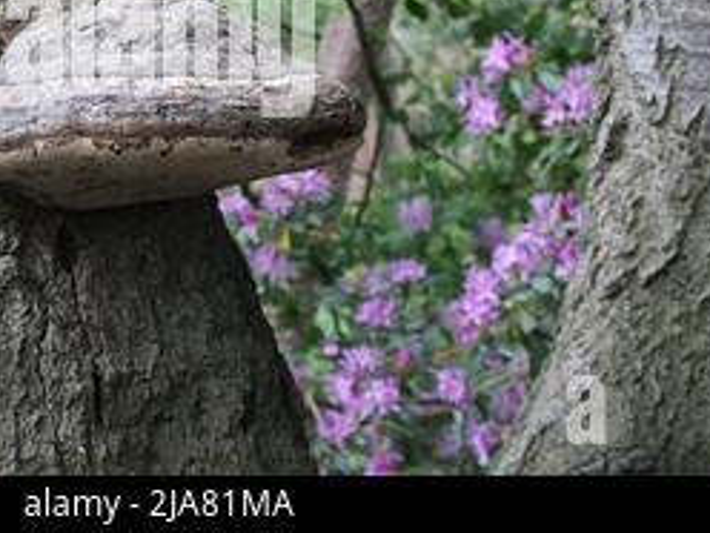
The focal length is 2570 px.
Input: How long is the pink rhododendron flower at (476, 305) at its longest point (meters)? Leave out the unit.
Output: 0.14
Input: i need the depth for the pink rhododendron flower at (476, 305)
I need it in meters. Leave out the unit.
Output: 4.73
